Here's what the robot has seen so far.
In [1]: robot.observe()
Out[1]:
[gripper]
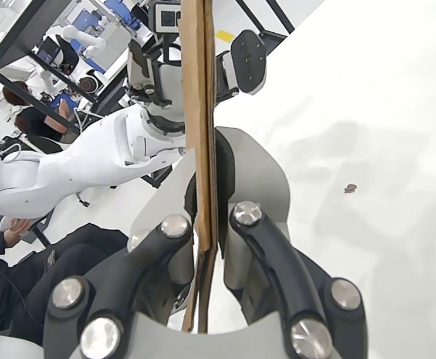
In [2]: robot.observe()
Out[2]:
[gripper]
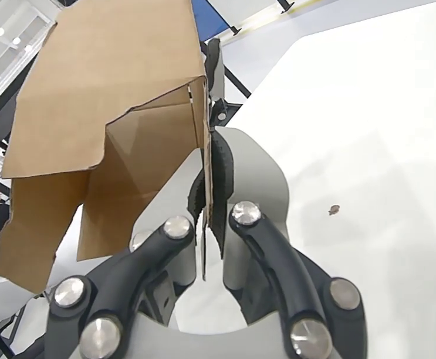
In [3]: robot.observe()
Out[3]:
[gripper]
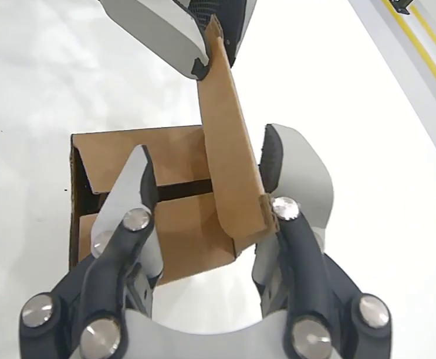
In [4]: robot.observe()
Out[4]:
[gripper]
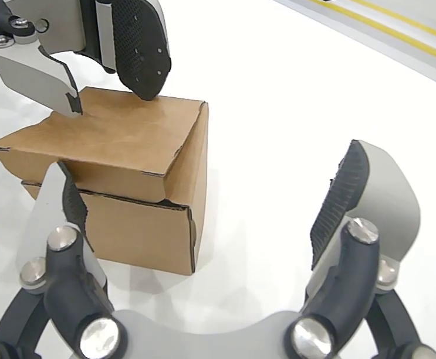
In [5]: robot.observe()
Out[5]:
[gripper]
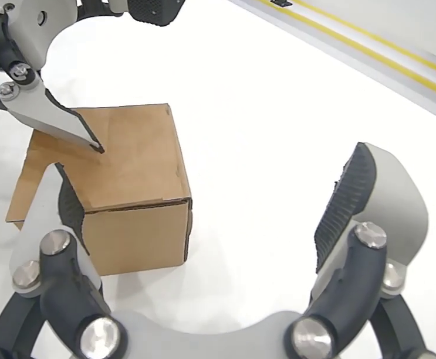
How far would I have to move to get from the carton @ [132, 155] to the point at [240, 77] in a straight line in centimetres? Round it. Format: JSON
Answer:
{"value_cm": 25}
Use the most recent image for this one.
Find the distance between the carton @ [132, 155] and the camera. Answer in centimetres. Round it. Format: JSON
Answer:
{"value_cm": 16}
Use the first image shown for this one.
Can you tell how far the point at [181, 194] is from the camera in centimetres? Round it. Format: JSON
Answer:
{"value_cm": 10}
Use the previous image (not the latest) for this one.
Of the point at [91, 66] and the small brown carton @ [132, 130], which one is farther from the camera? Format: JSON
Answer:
{"value": "point at [91, 66]"}
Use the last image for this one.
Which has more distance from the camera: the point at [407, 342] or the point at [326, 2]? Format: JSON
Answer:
{"value": "point at [326, 2]"}
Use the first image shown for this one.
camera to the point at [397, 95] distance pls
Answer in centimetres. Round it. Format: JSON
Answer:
{"value_cm": 33}
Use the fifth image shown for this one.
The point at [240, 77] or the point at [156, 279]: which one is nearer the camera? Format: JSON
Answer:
{"value": "point at [156, 279]"}
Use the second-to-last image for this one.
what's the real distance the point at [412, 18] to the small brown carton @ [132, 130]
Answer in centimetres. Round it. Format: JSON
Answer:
{"value_cm": 238}
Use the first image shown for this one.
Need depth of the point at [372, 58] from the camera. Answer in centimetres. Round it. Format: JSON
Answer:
{"value_cm": 39}
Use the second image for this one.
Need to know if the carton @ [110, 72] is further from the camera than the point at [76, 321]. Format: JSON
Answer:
{"value": true}
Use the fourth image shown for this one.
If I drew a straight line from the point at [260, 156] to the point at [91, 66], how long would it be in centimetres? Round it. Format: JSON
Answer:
{"value_cm": 24}
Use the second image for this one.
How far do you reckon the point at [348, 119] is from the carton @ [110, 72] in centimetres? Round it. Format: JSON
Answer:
{"value_cm": 35}
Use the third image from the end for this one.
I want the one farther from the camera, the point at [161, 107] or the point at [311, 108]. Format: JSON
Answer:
{"value": "point at [311, 108]"}
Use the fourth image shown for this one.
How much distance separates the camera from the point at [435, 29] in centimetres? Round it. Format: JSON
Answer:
{"value_cm": 172}
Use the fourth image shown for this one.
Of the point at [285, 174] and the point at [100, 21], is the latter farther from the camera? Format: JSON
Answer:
{"value": false}
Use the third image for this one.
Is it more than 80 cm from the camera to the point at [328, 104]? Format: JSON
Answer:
{"value": false}
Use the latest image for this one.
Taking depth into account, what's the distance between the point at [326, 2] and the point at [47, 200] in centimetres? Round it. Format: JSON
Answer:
{"value_cm": 244}
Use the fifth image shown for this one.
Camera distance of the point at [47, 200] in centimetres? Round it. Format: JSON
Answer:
{"value_cm": 10}
